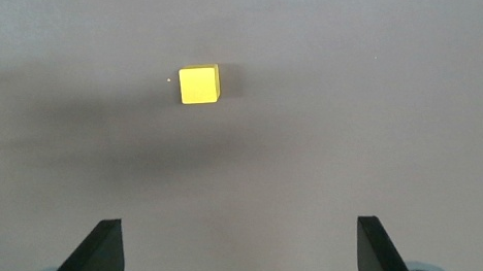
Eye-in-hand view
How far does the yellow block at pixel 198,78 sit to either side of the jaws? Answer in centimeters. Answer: Left 7.9 centimeters
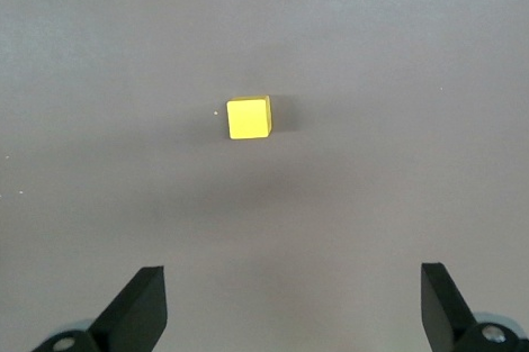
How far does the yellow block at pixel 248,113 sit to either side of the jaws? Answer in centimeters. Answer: Left 7.9 centimeters
